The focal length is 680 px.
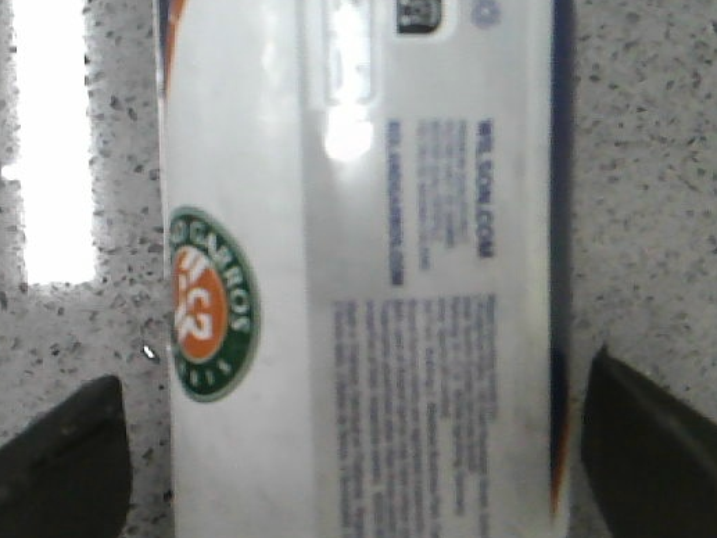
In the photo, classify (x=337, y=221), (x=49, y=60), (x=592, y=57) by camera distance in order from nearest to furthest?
1. (x=337, y=221)
2. (x=49, y=60)
3. (x=592, y=57)

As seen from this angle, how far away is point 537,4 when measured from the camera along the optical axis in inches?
3.52

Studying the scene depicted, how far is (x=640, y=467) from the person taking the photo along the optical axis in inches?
3.88

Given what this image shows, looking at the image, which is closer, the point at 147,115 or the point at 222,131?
the point at 222,131

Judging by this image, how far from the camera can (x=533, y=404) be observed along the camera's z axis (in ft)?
0.322

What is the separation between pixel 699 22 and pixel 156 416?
0.170 metres

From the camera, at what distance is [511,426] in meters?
0.096

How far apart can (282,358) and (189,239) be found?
0.021 m

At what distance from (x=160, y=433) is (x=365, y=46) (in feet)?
0.377

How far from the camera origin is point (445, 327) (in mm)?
91

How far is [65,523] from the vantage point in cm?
9.3

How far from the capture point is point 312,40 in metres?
0.082

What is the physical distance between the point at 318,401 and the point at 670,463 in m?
0.046

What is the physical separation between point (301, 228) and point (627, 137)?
0.124 m

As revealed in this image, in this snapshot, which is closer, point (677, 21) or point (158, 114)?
point (158, 114)

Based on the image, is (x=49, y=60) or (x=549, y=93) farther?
(x=49, y=60)

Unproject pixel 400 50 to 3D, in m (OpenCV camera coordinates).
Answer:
(0.005, -0.027, 0.084)

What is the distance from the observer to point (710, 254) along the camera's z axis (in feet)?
0.615

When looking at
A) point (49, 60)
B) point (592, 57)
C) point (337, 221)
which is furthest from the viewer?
point (592, 57)

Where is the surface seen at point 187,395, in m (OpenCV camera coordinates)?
(-0.025, 0.018, 0.099)

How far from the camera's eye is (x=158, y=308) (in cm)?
16.0

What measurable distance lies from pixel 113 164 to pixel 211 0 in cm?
8.0

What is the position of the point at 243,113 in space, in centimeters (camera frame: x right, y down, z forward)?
(-1.5, -2.0, 8.5)
